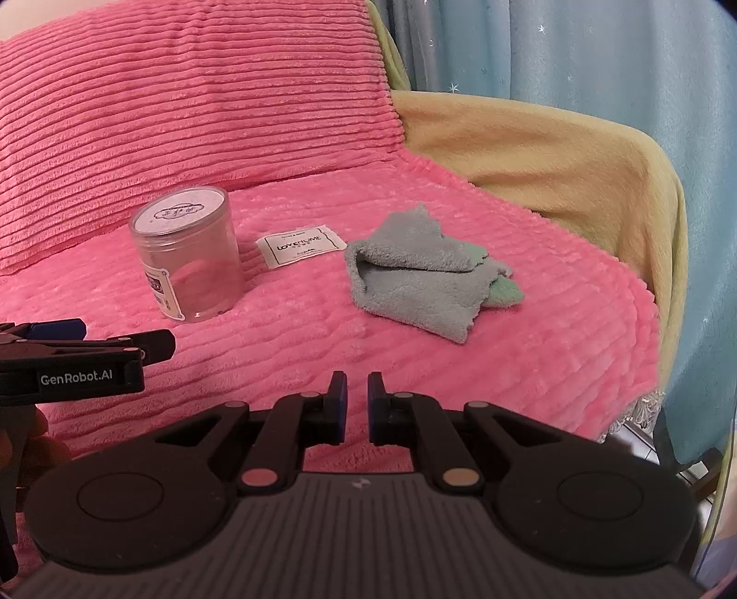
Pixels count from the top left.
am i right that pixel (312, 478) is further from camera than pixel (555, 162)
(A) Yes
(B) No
B

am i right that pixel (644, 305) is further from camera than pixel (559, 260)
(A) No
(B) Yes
A

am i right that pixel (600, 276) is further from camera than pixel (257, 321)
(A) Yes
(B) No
A

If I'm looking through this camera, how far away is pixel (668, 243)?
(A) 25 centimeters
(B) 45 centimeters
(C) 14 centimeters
A

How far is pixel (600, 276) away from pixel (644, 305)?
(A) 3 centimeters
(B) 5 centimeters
B

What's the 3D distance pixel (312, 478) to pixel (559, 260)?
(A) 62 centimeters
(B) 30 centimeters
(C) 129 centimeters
B

